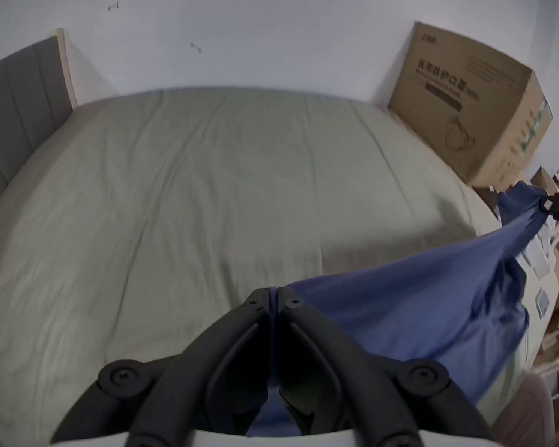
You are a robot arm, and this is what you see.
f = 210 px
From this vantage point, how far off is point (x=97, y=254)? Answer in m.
0.239 m
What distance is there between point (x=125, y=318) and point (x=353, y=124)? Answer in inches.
29.8 in
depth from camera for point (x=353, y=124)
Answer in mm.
630 mm
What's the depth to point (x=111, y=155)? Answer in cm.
37.1 cm
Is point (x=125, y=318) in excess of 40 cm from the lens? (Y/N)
N
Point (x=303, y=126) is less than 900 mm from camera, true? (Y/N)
Y
